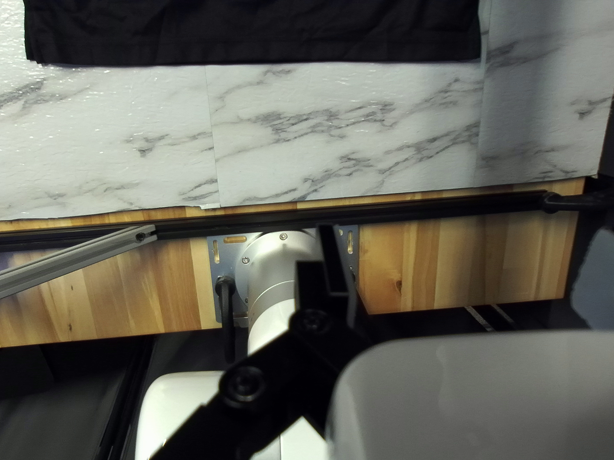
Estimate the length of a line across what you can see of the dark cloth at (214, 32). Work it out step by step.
Actual size ~ 47.1 cm
Opposite edges: (25, 32), (479, 32)
Size in pixels = 479 - 25 = 454 px
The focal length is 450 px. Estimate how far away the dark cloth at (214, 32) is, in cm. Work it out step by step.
Depth = focal length * actual size / size in pixels = 450 * 47.1 / 454 = 46.7 cm
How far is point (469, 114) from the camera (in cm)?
51.4
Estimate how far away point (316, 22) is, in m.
0.469
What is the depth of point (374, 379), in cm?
7.4
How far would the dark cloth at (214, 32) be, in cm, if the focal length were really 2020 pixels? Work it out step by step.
Depth = focal length * actual size / size in pixels = 2020 * 47.1 / 454 = 209.6 cm
